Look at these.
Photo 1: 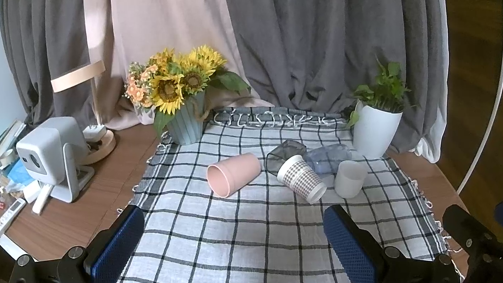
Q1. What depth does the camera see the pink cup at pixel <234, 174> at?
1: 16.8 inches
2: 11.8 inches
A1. 1

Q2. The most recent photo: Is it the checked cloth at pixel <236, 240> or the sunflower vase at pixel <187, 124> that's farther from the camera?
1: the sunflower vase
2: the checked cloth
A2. 1

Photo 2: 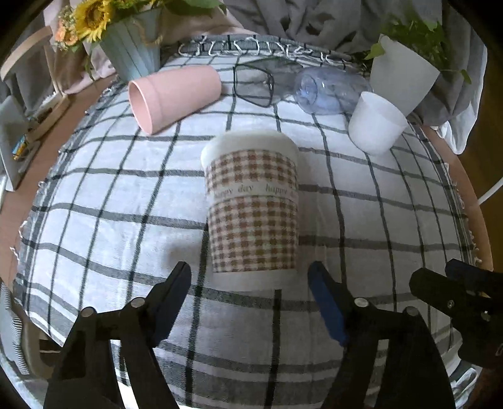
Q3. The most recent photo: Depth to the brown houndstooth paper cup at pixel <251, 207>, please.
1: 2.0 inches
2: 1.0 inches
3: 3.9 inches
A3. 3

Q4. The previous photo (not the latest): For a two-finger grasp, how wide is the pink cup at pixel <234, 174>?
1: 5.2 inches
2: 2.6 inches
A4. 2

